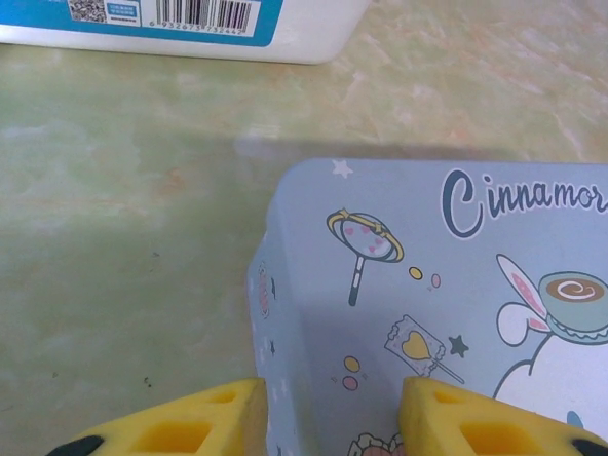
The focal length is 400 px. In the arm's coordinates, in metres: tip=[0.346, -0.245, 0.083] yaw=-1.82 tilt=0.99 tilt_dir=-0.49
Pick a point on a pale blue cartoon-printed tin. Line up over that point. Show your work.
Pale blue cartoon-printed tin: at (498, 279)
Going straight down, the gripper lands at: (333, 372)
Gap right in the picture ≈ 0.048 m
Gap up in the picture ≈ 0.028 m
Picture right, in the arm's axes = (cos(yaw), sin(yaw)) = (cos(-1.82), sin(-1.82)) = (-0.247, -0.969)
Picture up, in the arm's axes = (-sin(yaw), cos(yaw)) = (0.969, -0.247)
Move = gap right * picture right + gap up * picture up = 0.048 * (-0.247, -0.969) + 0.028 * (0.969, -0.247) = (0.015, -0.053) m
New position = tip + move = (0.346, -0.245) + (0.015, -0.053) = (0.361, -0.298) m
Distance to move = sqrt(0.015^2 + (-0.053)^2) = 0.055 m
Lined up already (within 0.02 m)? 0.055 >= 0.02, so no
